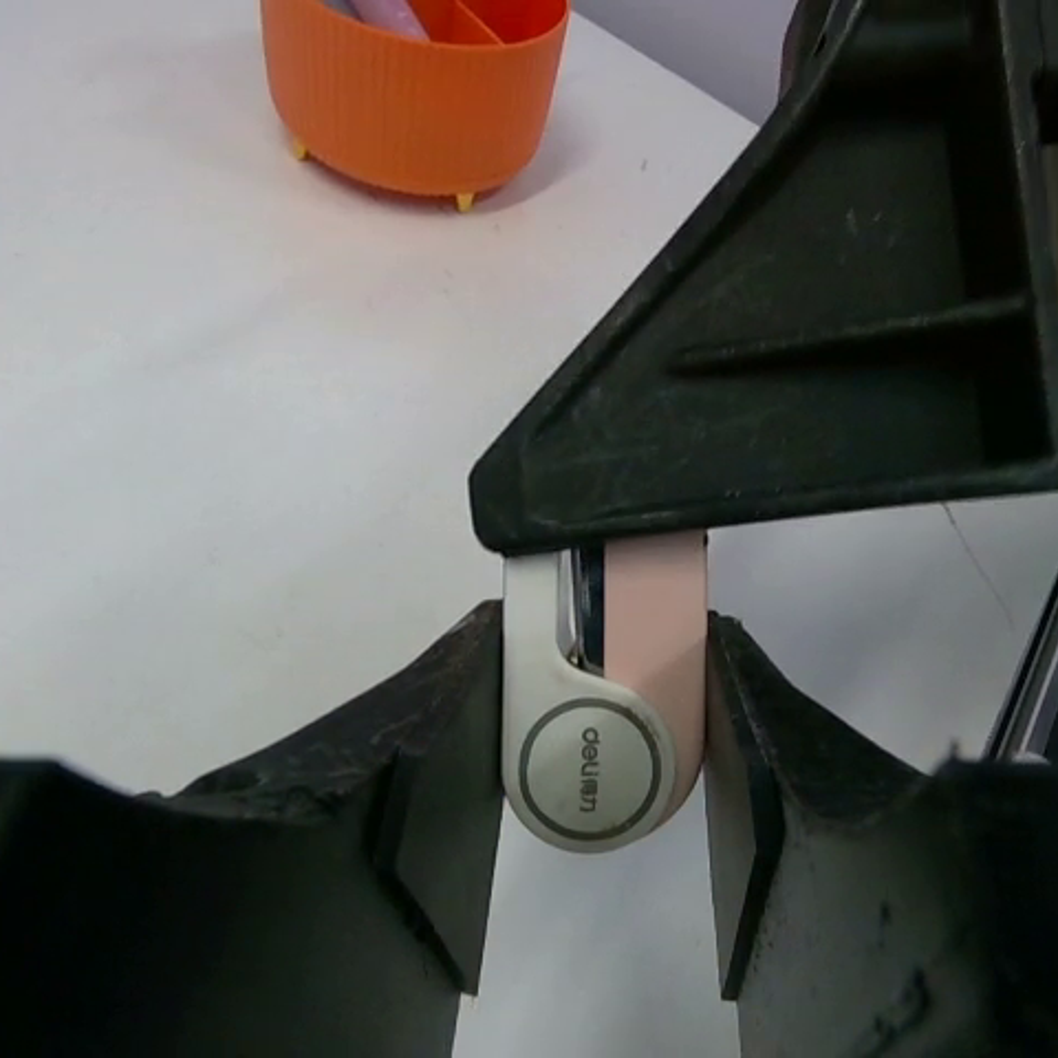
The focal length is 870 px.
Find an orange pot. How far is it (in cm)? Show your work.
Pixel: (437, 115)
Opposite edges: (274, 103), (549, 103)
Size in pixels = 549 - 274 = 275 px
Actual size ≈ 13.7 cm
Distance from the camera = focal length · actual size / size in pixels = 870 · 13.7 / 275 = 43.3 cm
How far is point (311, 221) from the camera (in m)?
0.431
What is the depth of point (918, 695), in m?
0.362
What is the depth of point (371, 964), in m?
0.071
